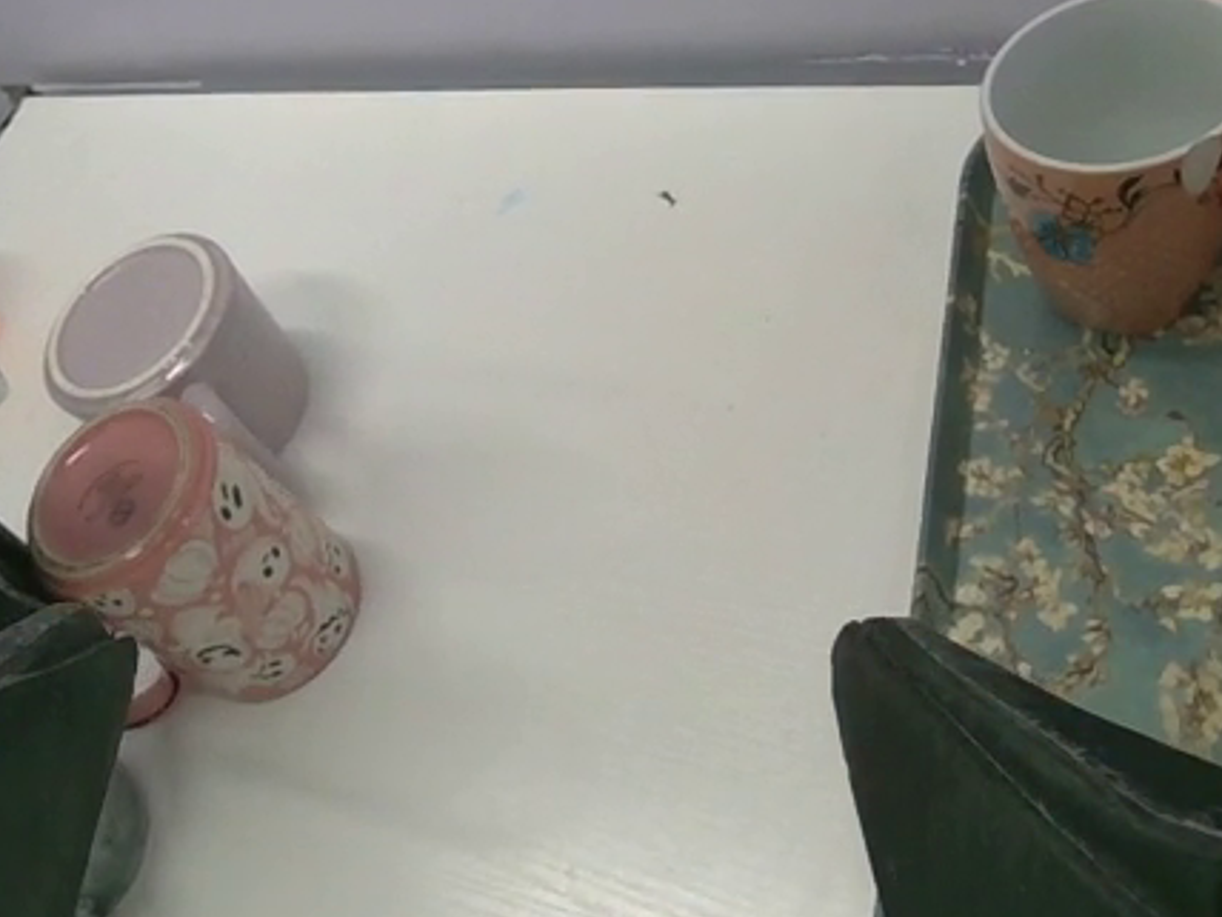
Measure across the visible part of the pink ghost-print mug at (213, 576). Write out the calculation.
Physical size ≈ 14.0 cm
Edges: (62, 446), (321, 670)
Size in the image = √((321 - 62)² + (670 - 446)²) = 342 px
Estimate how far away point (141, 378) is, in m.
0.54
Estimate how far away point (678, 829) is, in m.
0.43
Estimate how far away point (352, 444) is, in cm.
58.6
